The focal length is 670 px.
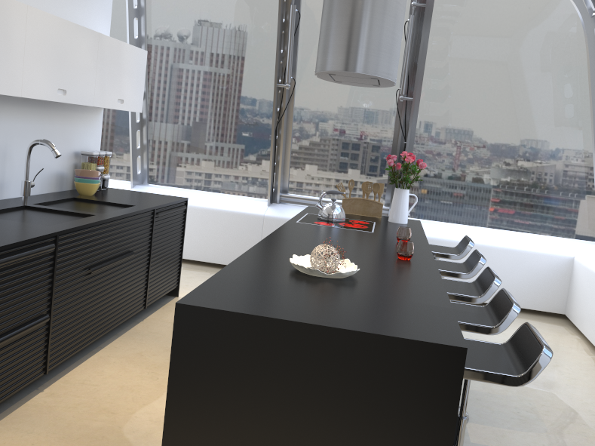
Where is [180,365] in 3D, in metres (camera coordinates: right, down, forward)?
(-0.41, 0.50, 2.38)

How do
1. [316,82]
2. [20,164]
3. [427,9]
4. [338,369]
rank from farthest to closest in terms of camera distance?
1. [316,82]
2. [427,9]
3. [20,164]
4. [338,369]

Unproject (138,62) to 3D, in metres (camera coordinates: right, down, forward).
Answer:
(-1.29, -1.30, 5.36)

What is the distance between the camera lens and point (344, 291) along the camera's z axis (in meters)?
2.83

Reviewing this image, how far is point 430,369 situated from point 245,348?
63 centimetres

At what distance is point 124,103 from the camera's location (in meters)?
5.19

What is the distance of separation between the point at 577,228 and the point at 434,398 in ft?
17.3

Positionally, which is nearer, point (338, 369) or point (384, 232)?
point (338, 369)

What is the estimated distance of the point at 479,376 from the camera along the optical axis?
93.6 inches

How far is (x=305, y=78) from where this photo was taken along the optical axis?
22.3 feet

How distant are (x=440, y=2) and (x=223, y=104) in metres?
2.41

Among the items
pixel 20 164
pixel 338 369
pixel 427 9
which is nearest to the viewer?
pixel 338 369

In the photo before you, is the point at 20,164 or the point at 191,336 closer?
the point at 191,336

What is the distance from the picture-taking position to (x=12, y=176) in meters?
4.40

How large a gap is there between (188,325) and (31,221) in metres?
1.81

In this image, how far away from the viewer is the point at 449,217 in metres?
7.11

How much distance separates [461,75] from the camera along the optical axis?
652cm

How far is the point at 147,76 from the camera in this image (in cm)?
707

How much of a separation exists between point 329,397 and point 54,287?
1.82 metres

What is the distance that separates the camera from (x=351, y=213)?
19.1 feet

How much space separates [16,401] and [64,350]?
0.42 metres

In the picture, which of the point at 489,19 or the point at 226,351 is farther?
the point at 489,19

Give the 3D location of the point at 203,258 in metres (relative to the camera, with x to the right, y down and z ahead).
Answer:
(-0.99, 0.37, 7.03)
